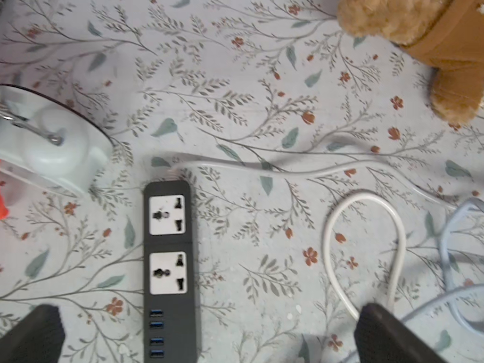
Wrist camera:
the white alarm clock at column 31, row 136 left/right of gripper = left
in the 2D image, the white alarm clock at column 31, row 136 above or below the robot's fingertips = above
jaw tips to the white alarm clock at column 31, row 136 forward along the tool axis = 14 cm
